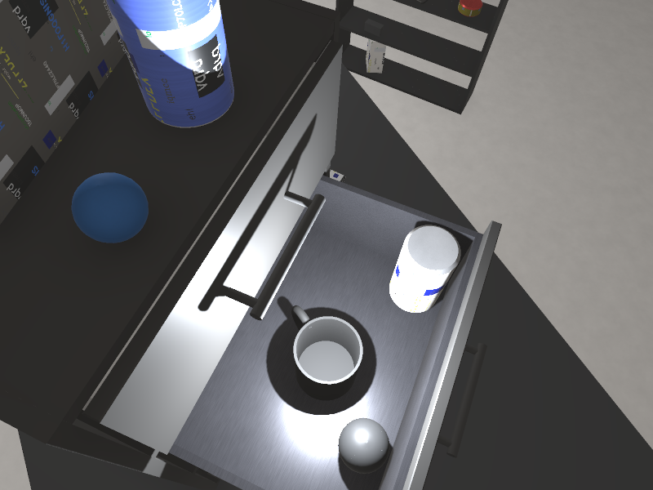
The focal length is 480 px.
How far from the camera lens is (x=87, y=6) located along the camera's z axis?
0.338 metres

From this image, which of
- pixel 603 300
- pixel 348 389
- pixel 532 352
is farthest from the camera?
pixel 603 300

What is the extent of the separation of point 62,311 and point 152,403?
9.0 centimetres

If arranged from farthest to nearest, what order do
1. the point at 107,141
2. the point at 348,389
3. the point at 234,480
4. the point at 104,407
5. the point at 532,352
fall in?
the point at 532,352 > the point at 348,389 > the point at 234,480 > the point at 107,141 > the point at 104,407

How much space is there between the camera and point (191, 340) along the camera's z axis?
0.353 meters

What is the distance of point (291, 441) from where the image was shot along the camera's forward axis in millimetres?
560

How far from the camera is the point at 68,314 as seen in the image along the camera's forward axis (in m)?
0.283

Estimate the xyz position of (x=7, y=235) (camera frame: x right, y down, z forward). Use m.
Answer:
(-0.203, -0.006, 0.307)

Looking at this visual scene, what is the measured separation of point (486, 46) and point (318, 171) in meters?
1.566

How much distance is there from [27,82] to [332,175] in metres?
0.695

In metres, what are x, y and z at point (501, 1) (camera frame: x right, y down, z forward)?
(0.598, -0.833, 1.652)

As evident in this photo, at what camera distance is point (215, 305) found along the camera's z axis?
37.3 cm

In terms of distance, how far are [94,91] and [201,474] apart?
1.804ft

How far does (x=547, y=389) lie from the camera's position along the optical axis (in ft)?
2.565

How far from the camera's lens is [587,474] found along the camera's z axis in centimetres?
72.1

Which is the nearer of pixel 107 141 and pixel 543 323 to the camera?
pixel 107 141

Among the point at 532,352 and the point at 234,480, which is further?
the point at 532,352

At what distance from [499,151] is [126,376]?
1981 mm

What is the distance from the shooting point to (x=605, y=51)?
7.714ft

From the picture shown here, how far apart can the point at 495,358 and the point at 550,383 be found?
3.64 inches

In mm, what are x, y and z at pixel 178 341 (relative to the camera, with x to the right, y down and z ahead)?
(-101, 66, 331)

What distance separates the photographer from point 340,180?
3.158 ft
